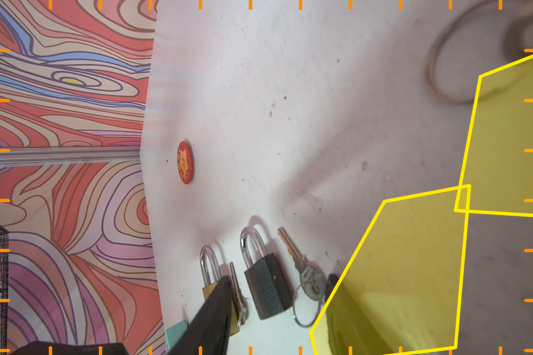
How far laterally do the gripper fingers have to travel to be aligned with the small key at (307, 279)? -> right 0.7 inches
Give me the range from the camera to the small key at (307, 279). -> 4.3 inches
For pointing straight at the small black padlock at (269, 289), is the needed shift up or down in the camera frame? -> down
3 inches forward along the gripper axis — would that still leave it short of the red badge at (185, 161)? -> yes
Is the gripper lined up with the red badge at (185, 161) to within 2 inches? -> no
